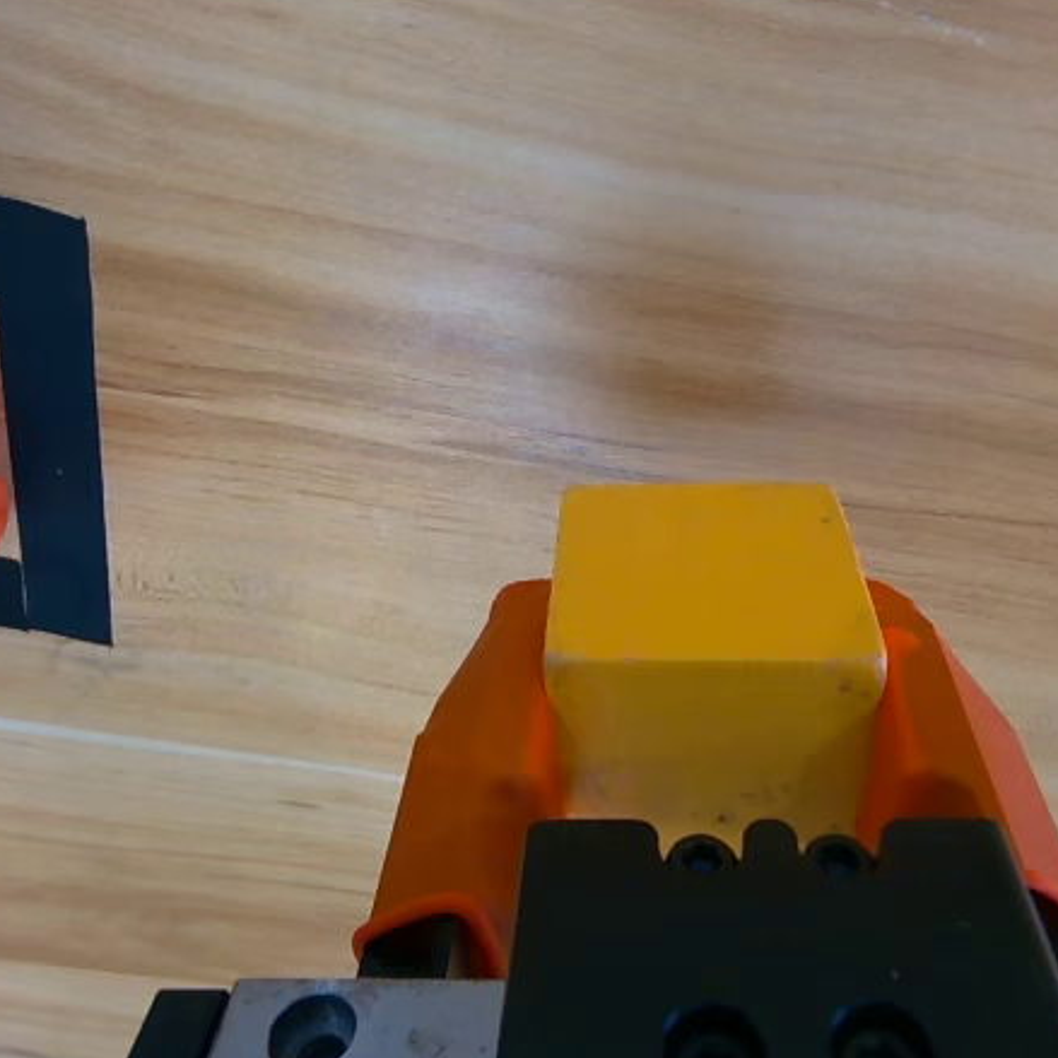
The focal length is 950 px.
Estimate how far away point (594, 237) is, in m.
0.191
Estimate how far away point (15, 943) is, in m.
0.277
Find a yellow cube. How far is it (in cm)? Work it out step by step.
Location: (714, 639)
Opposite edges: (545, 663), (883, 663)
Apparent size = 883 - 545 = 338 px
True size: about 4.2 cm
Distance from the camera = focal length * true size / apparent size = 950 * 4.2 / 338 = 11.8 cm
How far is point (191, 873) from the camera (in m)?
0.266
